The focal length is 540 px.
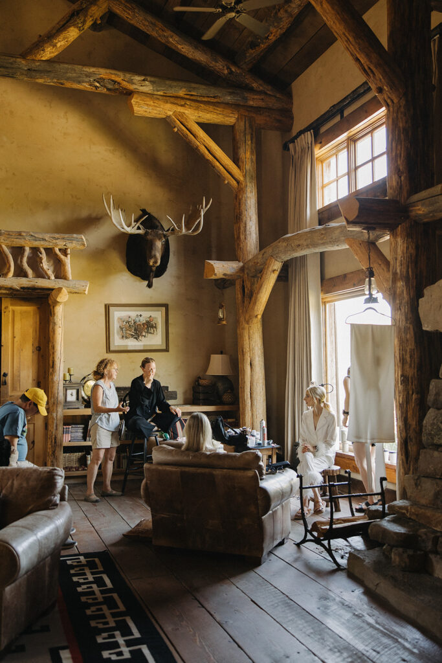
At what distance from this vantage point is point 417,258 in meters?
4.39

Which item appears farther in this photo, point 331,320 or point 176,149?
point 176,149

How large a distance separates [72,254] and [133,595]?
5.61 m

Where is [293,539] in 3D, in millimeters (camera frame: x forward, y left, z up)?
(4773, -637, -1823)

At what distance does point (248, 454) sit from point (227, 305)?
16.1ft

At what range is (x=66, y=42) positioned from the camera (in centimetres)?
701

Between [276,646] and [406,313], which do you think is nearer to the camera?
[276,646]

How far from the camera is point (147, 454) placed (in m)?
7.05

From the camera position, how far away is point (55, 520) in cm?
331

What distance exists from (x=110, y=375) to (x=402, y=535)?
148 inches

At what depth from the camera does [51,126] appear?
8.16 m

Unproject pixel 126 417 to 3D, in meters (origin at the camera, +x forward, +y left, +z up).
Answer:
(6.71, 1.17, -1.07)

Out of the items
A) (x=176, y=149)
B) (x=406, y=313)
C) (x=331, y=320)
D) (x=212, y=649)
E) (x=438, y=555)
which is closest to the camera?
(x=212, y=649)

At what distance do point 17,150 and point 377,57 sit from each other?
553cm

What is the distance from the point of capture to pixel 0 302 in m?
7.82

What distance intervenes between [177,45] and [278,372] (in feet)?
16.0

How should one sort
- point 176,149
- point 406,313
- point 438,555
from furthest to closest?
point 176,149 → point 406,313 → point 438,555

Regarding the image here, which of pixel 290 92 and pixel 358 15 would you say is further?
pixel 290 92

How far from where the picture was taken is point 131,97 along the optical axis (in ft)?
23.8

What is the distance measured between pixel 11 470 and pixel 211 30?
5.15 m

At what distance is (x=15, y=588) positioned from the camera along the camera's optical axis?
2844 mm

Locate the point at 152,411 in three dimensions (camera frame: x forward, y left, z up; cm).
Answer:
(687, 87, -101)

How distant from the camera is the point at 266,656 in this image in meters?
2.82
